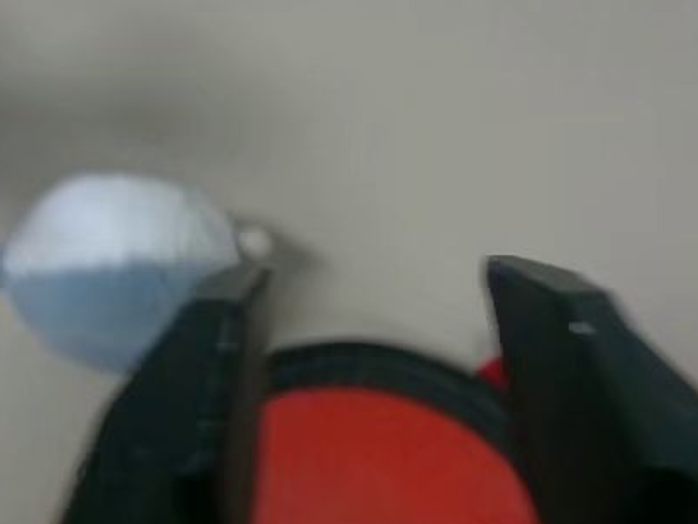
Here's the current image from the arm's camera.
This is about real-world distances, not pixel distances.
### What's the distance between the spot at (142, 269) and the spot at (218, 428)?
0.150 metres

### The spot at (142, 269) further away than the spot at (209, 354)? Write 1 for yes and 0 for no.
1

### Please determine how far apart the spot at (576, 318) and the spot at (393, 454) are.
0.155 metres

